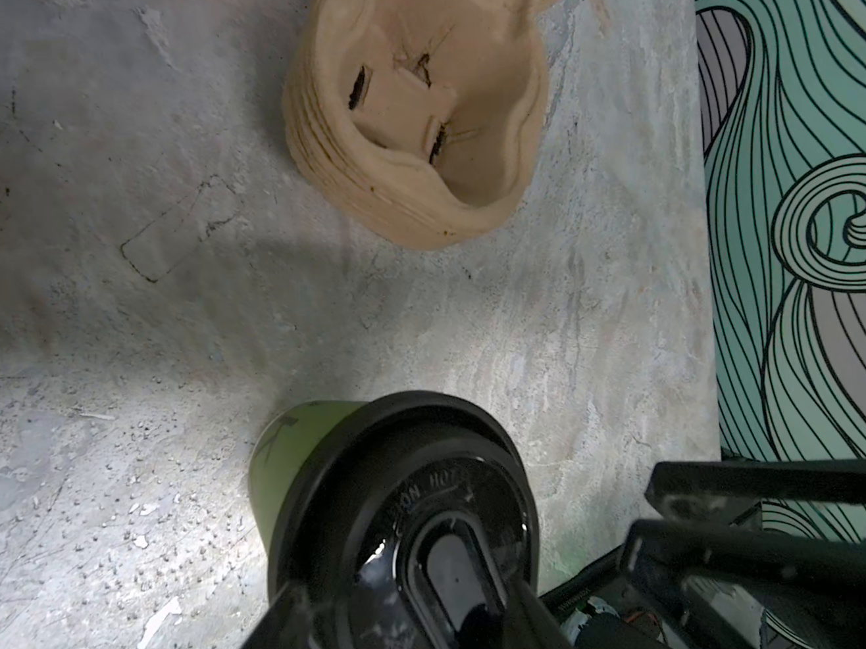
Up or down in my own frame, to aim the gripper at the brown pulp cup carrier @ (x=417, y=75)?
Up.
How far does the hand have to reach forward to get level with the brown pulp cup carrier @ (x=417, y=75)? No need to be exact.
19 cm.
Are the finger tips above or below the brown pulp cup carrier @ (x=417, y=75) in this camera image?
Below.
